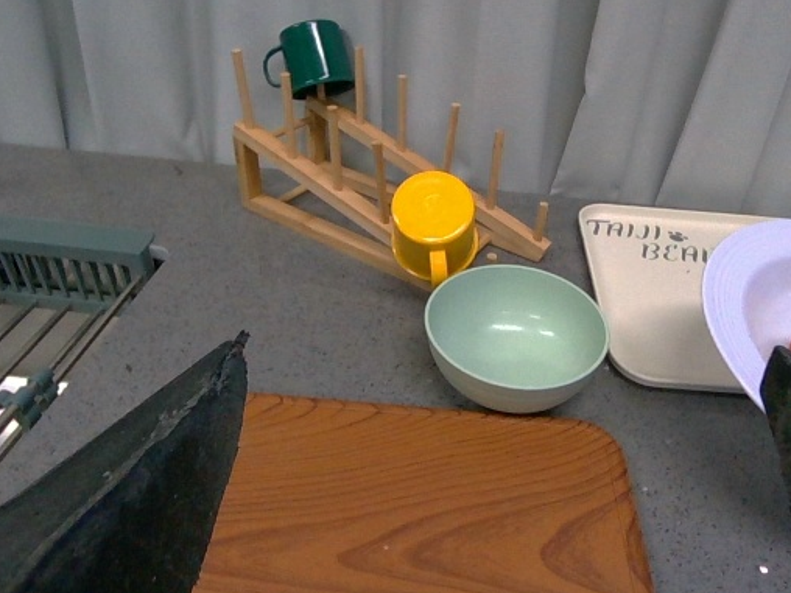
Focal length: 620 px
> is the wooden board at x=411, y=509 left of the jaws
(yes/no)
Yes.
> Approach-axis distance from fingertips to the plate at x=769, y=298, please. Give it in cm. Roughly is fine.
29
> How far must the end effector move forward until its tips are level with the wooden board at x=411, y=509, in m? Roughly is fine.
0.17
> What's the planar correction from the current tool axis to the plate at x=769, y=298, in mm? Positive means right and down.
+226, +183
